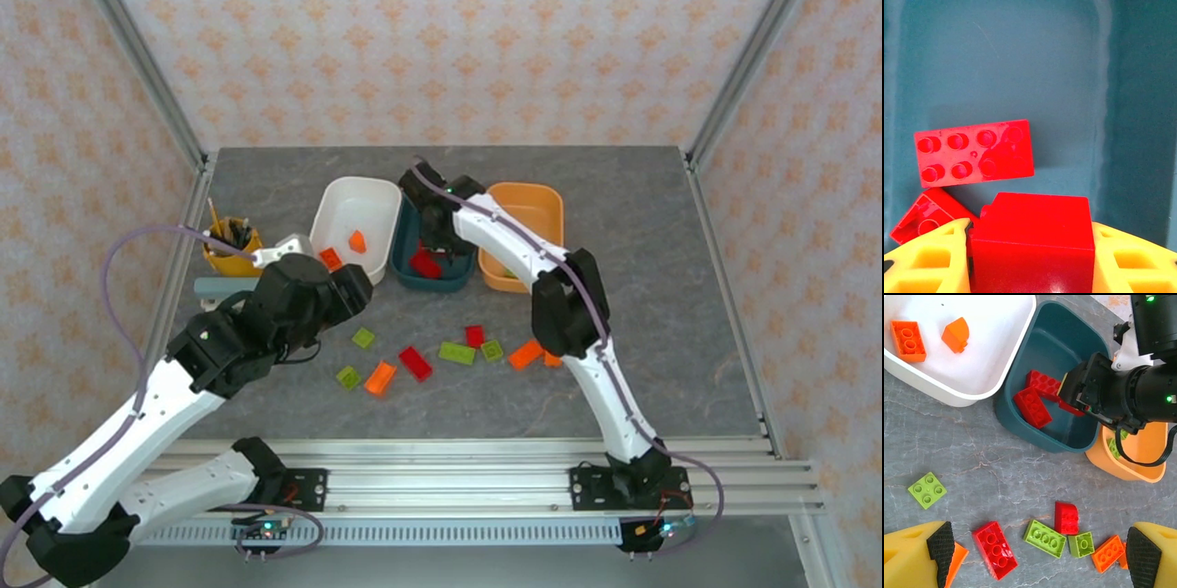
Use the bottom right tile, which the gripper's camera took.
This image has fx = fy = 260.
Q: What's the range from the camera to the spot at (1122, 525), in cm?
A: I'd say 47.2 cm.
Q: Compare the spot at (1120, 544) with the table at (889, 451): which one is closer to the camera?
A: The nearer one is the table at (889, 451).
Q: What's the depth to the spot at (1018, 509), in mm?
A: Maybe 375 mm.
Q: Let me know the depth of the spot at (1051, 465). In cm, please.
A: About 42.4 cm.
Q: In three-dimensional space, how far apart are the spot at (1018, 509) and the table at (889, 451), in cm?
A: They're about 18.4 cm apart.
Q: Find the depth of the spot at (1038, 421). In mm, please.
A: 403 mm from the camera.
